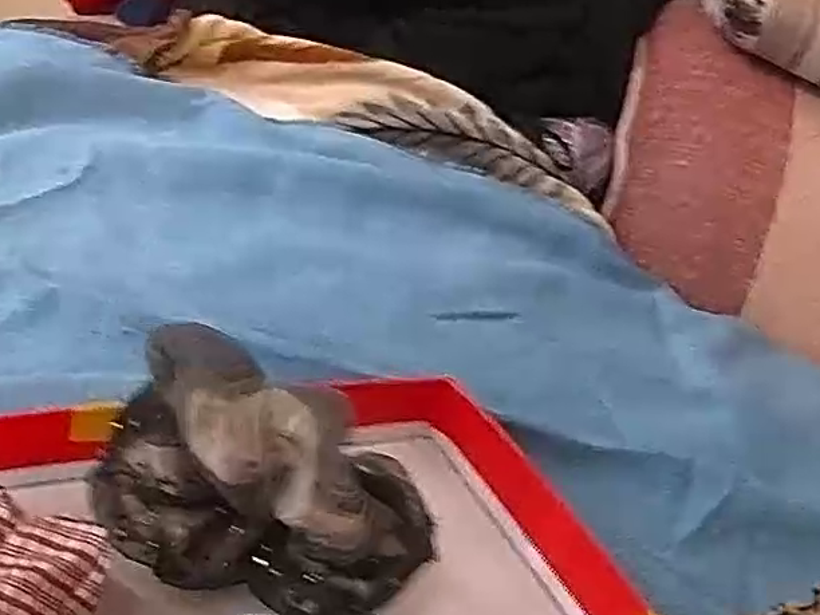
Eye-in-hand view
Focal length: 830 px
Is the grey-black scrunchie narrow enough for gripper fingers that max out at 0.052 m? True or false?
false
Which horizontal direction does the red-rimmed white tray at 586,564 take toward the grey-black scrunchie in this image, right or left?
left
